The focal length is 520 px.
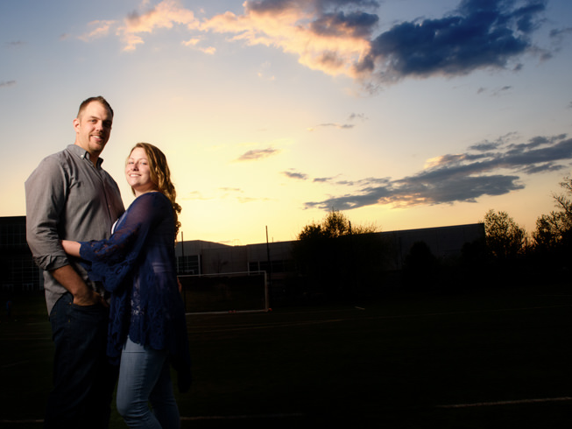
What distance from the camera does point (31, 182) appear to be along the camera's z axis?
103 inches

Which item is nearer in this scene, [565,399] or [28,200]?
[28,200]

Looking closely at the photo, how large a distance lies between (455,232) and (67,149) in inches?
2791

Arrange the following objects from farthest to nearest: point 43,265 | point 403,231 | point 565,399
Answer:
1. point 403,231
2. point 565,399
3. point 43,265

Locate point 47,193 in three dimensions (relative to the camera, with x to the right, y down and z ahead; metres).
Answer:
(-1.20, -0.11, 2.57)

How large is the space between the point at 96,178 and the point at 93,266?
21.2 inches

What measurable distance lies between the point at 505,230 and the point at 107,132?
6959 cm

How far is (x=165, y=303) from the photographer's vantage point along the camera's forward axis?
253 centimetres

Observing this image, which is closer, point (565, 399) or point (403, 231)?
point (565, 399)

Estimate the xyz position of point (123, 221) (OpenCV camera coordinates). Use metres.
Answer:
(-0.81, 0.03, 2.54)

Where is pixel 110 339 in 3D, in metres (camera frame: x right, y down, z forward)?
(-0.87, 0.62, 2.54)

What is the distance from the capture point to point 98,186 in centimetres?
279

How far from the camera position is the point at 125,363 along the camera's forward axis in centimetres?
247

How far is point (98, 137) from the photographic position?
2.84m

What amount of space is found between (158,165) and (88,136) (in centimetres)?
47

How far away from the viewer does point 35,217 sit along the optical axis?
2.54 metres

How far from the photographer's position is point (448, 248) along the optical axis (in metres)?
69.6

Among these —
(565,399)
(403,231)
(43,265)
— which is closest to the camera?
(43,265)

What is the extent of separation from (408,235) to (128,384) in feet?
231

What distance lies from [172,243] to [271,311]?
91.3ft

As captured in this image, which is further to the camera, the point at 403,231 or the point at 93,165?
the point at 403,231

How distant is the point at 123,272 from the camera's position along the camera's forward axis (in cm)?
247

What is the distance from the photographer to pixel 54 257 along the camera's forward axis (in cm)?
247
